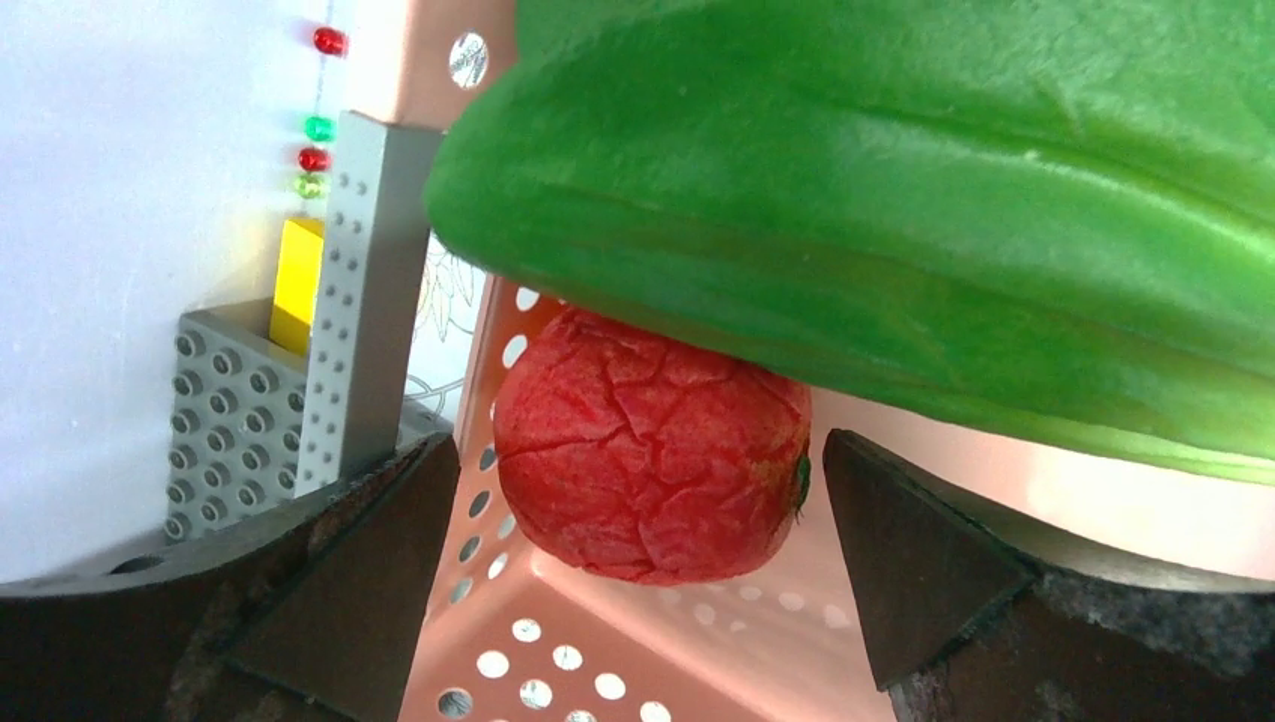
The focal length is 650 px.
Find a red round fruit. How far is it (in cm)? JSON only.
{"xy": [647, 498], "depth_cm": 11.2}
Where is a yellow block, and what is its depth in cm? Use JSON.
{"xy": [298, 277], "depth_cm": 23.5}
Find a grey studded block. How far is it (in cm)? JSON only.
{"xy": [242, 408], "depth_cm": 22.6}
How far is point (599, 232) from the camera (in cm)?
8.7
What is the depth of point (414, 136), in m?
0.101
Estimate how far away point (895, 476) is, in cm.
11.2
